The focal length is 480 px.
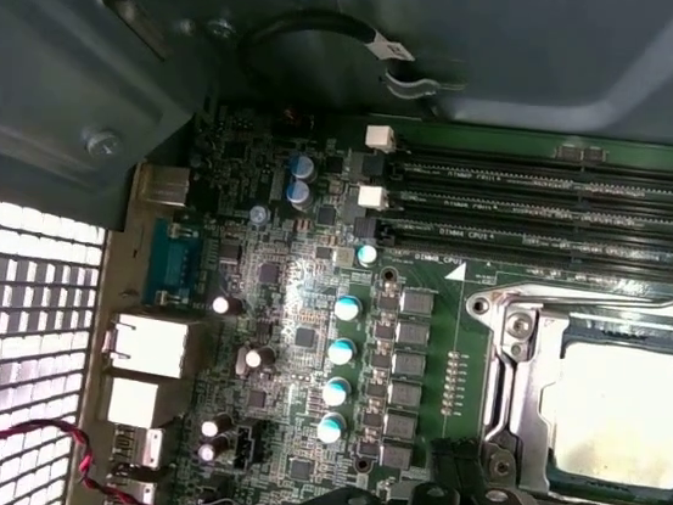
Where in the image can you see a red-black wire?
[84,461]

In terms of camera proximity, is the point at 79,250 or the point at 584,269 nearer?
the point at 79,250

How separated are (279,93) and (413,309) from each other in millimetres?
87

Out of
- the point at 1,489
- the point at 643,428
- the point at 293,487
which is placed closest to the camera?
the point at 1,489

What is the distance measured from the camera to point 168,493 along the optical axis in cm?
16.8

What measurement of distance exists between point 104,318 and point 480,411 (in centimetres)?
12.5

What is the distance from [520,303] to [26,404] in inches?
5.84

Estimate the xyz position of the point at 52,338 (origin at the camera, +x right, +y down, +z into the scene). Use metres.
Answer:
(-0.076, 0.023, 0.130)

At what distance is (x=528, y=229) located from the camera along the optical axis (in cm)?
16.3

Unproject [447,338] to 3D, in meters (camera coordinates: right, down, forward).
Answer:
(0.038, 0.030, 0.164)

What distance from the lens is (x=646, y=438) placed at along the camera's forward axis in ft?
0.471

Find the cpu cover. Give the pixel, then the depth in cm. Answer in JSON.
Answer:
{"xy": [531, 388], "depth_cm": 15.2}

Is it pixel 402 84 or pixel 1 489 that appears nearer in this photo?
pixel 1 489

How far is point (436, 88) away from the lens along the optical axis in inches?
6.00

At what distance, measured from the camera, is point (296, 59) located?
14.4cm

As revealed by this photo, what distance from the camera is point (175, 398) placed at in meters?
0.162

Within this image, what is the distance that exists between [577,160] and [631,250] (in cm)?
3.5

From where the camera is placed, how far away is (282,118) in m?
0.170

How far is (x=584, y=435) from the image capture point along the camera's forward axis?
147 millimetres
